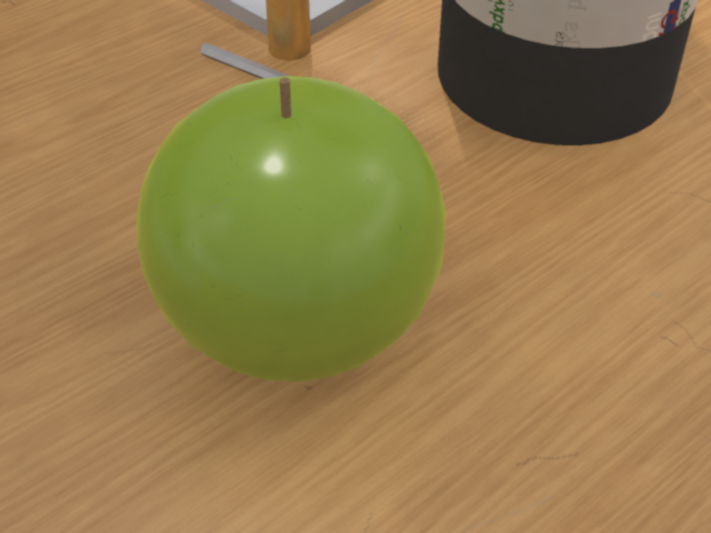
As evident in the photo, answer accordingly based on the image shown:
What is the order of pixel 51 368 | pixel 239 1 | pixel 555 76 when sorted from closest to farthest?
pixel 51 368, pixel 555 76, pixel 239 1

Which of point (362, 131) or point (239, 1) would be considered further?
point (239, 1)

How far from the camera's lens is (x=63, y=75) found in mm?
402

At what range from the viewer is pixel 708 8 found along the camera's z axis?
435mm

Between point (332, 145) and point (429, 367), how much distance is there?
3.09 inches

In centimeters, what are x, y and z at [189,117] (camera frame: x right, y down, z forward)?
(-4.2, -3.8, 27.4)

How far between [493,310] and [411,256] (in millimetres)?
65

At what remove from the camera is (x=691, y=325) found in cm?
31.4

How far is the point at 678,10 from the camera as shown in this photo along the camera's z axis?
34.8 centimetres

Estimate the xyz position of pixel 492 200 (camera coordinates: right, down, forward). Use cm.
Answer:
(4.5, -2.2, 35.3)

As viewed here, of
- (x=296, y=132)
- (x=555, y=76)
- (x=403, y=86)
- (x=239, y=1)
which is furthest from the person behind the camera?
(x=239, y=1)

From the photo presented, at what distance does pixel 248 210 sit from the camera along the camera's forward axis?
24.9cm

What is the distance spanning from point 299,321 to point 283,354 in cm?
1.2

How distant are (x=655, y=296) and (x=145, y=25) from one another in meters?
0.227

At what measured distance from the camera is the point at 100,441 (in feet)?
0.934

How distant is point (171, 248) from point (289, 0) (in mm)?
162

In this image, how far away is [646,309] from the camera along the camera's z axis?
0.319 meters

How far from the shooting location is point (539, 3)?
1.106 ft

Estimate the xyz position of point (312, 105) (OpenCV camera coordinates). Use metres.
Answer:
(-0.011, -0.040, 0.265)

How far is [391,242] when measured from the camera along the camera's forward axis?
0.842 feet

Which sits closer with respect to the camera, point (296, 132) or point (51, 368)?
point (296, 132)
